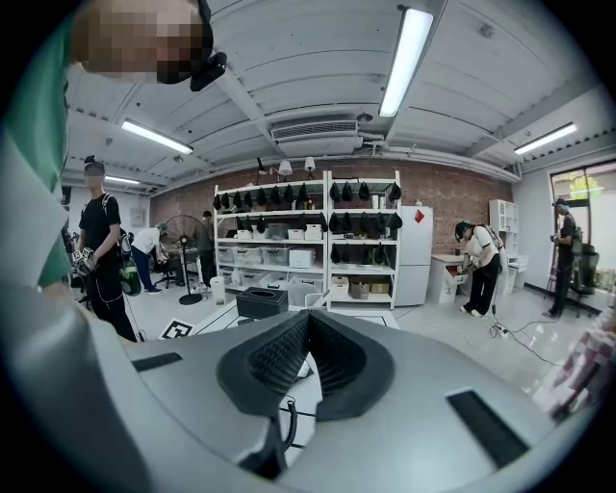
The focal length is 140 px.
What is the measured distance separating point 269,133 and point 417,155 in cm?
263.4

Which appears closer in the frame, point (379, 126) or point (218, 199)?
point (379, 126)

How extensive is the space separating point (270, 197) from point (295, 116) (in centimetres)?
137.2

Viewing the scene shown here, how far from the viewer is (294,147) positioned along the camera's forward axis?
2330 millimetres

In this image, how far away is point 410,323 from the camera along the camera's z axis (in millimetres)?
1671

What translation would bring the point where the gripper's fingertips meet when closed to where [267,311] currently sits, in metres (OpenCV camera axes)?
(-0.169, 0.243, 0.460)

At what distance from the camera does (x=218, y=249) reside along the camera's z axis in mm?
2469

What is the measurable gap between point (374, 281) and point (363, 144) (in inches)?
94.38

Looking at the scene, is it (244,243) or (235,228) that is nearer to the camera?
(244,243)

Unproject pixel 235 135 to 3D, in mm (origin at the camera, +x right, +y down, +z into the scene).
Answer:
(-1398, -2013, 2237)

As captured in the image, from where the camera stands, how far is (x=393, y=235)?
2.028 m

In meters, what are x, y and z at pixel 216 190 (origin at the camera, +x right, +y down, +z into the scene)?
(-1.819, -1.001, 2.492)

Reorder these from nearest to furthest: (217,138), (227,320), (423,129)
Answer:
(227,320)
(423,129)
(217,138)

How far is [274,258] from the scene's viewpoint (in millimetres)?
2374

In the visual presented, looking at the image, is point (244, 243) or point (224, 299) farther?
point (244, 243)

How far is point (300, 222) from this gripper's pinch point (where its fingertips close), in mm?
1952

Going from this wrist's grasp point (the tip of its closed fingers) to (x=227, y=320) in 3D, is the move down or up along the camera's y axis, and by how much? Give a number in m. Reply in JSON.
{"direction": "down", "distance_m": 0.298}

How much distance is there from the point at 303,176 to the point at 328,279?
2028 mm

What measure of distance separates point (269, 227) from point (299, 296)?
112.2cm

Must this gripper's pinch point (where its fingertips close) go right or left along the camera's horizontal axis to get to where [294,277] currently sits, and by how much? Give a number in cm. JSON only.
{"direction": "left", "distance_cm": 22.5}

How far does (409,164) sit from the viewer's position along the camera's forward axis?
2.327 meters

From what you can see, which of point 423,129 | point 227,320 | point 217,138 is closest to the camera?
point 227,320

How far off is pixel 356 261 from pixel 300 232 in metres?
0.977

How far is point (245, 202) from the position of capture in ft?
7.461

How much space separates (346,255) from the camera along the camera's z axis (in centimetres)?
203.5

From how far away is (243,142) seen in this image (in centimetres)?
250.3

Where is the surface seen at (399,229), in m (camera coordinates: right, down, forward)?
(1.282, -0.164, 1.861)
